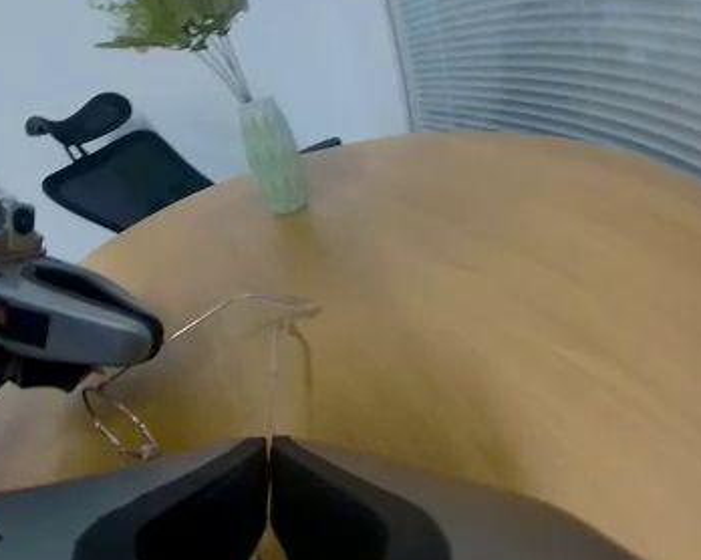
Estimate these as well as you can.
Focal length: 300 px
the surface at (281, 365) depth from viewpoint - 6.8 in.
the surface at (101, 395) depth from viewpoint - 6.4 in.
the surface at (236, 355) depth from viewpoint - 7.2 in.
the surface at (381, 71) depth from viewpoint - 34.7 in.
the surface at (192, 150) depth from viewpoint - 36.2 in.
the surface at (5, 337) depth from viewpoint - 3.3 in.
